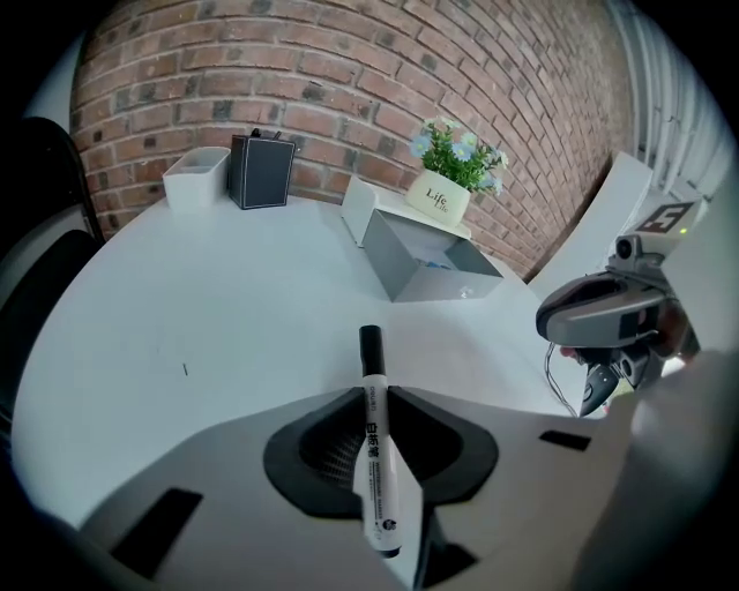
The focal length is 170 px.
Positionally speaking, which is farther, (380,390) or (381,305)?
(381,305)

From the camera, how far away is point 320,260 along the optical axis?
0.691 ft

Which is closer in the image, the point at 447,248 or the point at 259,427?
the point at 259,427

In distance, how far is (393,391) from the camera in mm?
100

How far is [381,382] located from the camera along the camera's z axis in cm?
11.0

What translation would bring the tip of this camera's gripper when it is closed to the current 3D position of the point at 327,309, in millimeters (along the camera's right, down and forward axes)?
(-49, -43, 50)

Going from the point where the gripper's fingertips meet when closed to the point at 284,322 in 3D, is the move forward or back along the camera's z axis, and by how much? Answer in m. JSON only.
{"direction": "forward", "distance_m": 0.024}

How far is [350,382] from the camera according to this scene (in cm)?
12.0

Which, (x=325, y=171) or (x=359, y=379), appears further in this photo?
(x=325, y=171)

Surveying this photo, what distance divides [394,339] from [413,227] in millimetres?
215

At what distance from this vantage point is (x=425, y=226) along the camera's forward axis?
0.29 m

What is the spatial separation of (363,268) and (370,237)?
0.05 meters

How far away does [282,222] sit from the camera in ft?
0.81

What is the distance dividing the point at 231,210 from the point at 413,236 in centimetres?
32.2

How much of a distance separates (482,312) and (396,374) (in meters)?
0.22

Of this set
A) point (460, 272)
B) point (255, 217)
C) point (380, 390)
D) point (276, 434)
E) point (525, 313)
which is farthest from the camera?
point (525, 313)

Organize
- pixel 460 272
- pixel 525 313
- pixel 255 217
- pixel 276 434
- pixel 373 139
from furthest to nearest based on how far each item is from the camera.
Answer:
1. pixel 525 313
2. pixel 373 139
3. pixel 255 217
4. pixel 460 272
5. pixel 276 434

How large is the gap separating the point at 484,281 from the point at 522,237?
31.67 inches

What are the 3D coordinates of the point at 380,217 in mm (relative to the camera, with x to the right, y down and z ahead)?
(12, -109, 219)

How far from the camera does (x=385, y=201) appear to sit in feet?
0.81

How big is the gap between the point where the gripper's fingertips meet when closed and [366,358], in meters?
0.02

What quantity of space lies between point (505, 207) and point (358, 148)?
23.59 inches

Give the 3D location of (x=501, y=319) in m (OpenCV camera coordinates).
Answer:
(0.252, 0.039, 0.288)

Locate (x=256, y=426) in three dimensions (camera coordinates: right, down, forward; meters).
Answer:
(-0.047, 0.052, 0.054)

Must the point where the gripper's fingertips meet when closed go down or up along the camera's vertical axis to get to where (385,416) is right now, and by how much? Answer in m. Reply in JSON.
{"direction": "down", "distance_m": 0.023}

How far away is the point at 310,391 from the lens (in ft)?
0.34

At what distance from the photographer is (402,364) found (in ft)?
0.48
